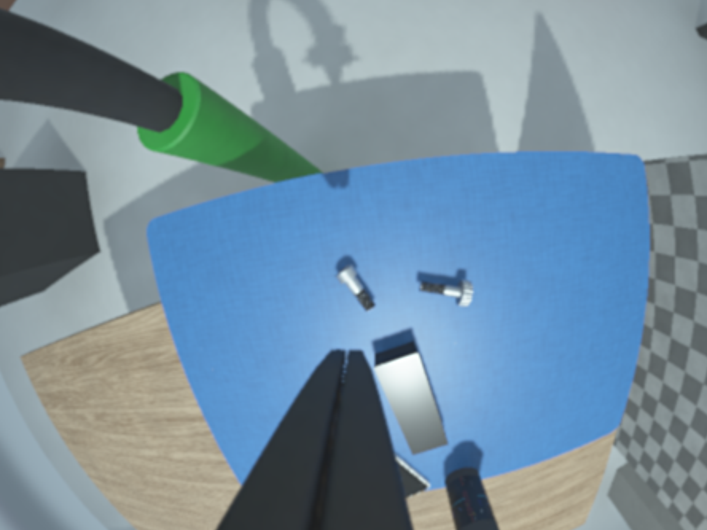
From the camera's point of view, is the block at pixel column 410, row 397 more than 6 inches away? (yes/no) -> yes
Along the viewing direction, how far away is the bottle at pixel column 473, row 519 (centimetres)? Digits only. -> 22
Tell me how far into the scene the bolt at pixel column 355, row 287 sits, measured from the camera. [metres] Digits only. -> 0.26
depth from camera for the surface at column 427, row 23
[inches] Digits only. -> 33
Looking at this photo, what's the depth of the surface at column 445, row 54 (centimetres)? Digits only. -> 86
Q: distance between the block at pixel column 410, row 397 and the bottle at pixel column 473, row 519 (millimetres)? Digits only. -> 175
